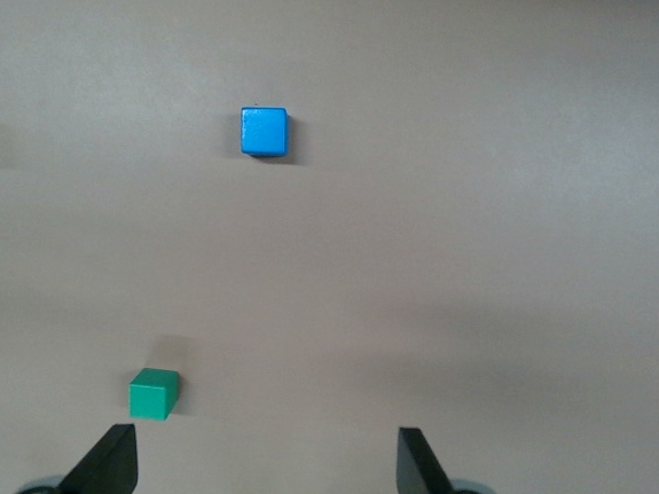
<question>Quick check: the blue block seen at <264, 123> wider than 2.6 cm? (yes/no)</question>
<answer>yes</answer>
<question>closer one? the green cube seen at <154, 389> / the blue block seen at <264, 123></question>
<answer>The blue block is closest.</answer>
<question>To grasp the green cube seen at <154, 389>, what opening width is needed?</question>
<answer>6.2 cm</answer>
